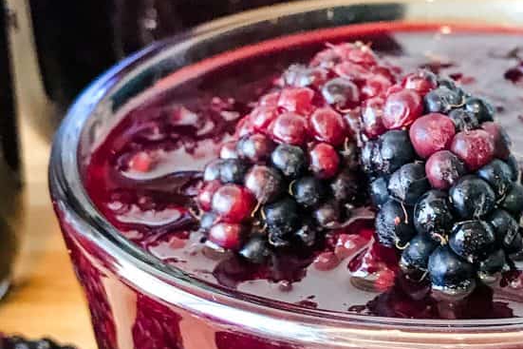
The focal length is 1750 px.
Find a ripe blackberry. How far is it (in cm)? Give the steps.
Position in the image: (444, 184)
Endpoints: (405, 76), (477, 282)
Apparent size = √((477 − 405)² + (282 − 76)²) = 218 px
Real size ≈ 2.6 cm
Depth = focal length × real size ÷ apparent size = 1750 × 2.6 ÷ 218 = 20.9 cm
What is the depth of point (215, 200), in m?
0.219
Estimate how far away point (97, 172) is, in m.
0.245
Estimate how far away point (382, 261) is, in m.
0.212
